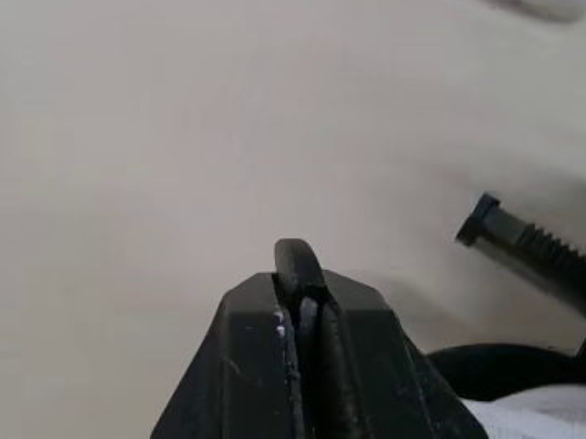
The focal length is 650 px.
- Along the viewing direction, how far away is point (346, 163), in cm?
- 21.3 centimeters.
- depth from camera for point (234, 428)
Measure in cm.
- 6.2 centimeters.
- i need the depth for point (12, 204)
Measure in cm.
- 16.2 centimeters.
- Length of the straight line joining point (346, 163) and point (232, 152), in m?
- 0.038 meters.
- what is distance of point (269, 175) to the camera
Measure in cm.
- 19.8 centimeters.
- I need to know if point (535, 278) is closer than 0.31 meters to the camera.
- Yes.
